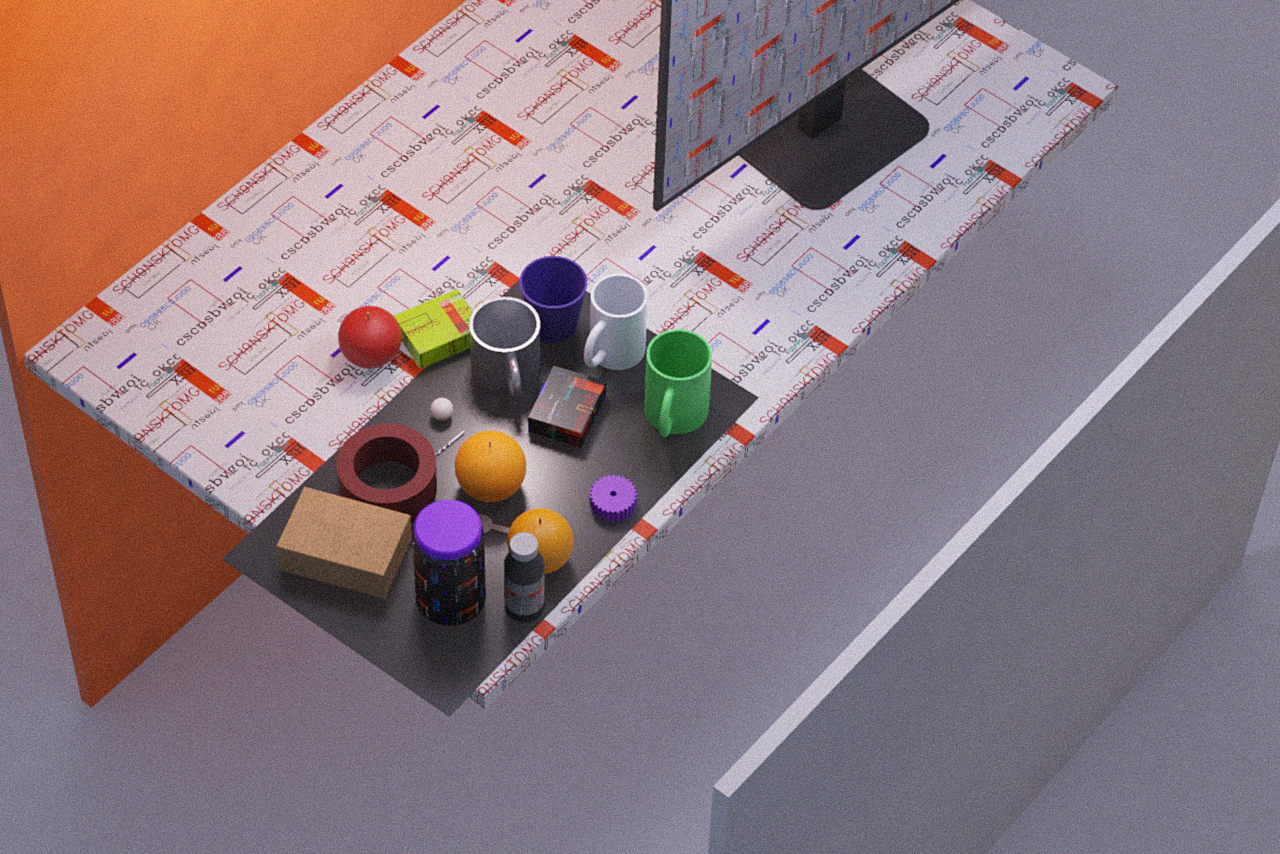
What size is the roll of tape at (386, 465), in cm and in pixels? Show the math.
True size ≈ 12.0 cm
Edges: (340, 449), (436, 483)
Size in pixels = √((436 - 340)² + (483 - 449)²) = 102 px
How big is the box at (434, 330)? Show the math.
True size ≈ 8.9 cm
Edges: (403, 343), (471, 315)
Size in pixels = √((471 - 403)² + (343 - 315)²) = 74 px
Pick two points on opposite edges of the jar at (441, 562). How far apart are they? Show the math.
True size ≈ 7.6 cm
Edges: (414, 563), (484, 562)
Size in pixels = √((484 - 414)² + (563 - 562)²) = 70 px
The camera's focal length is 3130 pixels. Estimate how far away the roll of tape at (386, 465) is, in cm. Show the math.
Distance from the camera = focal length · true size / size in pixels = 3130 · 12.0 / 102 = 368.2 cm
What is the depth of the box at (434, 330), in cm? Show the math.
Distance from the camera = focal length · true size / size in pixels = 3130 · 8.9 / 74 = 376.4 cm
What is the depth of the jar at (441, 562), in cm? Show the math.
Distance from the camera = focal length · true size / size in pixels = 3130 · 7.6 / 70 = 339.8 cm
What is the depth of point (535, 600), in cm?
348.5
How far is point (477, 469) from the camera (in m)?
3.56
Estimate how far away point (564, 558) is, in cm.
352.2
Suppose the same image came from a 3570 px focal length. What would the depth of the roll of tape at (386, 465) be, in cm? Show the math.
Distance from the camera = focal length · true size / size in pixels = 3570 · 12.0 / 102 = 420.0 cm
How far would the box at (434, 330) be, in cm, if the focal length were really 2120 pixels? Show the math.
Distance from the camera = focal length · true size / size in pixels = 2120 · 8.9 / 74 = 255.0 cm
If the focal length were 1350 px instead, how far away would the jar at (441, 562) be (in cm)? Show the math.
Distance from the camera = focal length · true size / size in pixels = 1350 · 7.6 / 70 = 146.6 cm
